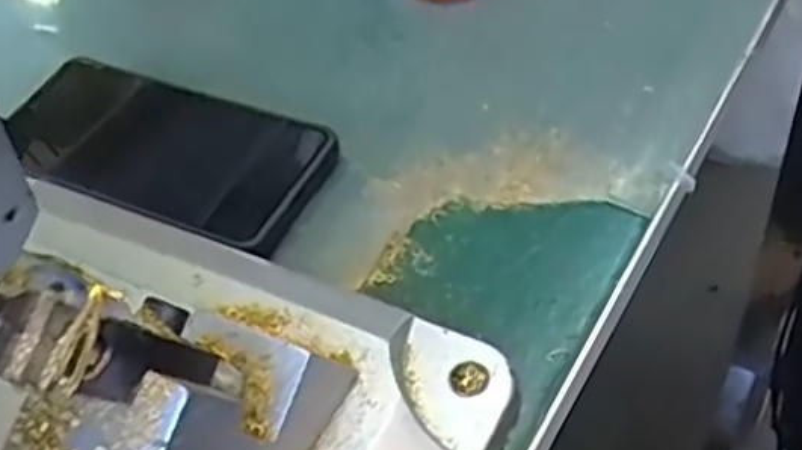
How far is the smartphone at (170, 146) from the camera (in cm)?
43.6
